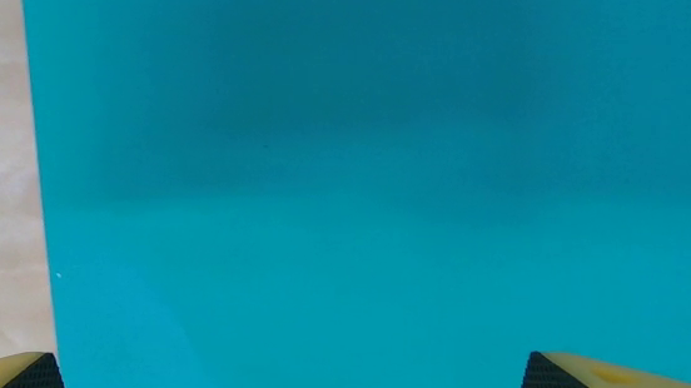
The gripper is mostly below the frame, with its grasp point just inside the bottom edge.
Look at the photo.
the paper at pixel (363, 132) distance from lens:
13.5 cm
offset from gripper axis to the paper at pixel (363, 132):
right by 2.0 cm, up by 2.8 cm
